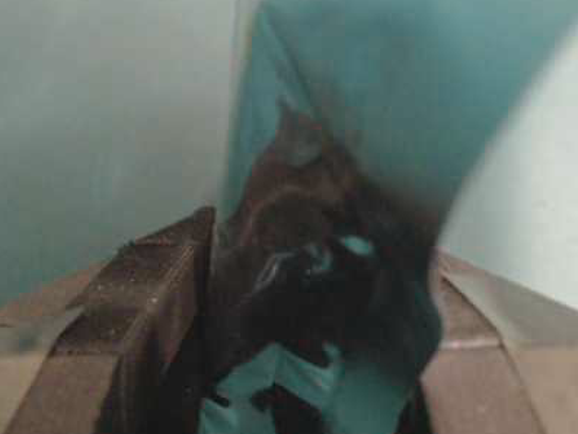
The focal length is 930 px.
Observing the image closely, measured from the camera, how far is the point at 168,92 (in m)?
0.175

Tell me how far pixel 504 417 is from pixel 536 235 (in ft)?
0.350

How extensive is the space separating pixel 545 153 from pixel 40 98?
9.7 cm

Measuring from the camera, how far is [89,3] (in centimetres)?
18.0

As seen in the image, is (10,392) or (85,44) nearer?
(10,392)

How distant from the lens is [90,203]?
166mm

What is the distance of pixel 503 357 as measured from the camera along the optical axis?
8.1 cm

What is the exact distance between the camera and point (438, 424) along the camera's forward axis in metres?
0.073

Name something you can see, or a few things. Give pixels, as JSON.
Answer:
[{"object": "foil", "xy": [351, 25]}]

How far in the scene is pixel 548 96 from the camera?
18.6cm

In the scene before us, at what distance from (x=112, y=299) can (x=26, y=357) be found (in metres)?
0.017

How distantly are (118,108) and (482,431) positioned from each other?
11.7cm

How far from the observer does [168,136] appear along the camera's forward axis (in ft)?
0.564

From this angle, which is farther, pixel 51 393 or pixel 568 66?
pixel 568 66

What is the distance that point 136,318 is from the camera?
0.091 metres

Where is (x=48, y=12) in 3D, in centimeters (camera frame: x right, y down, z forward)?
(-4.6, -3.9, 17.8)

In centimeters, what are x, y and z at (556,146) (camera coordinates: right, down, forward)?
(5.3, -1.4, 18.2)

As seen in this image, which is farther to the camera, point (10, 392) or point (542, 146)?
point (542, 146)
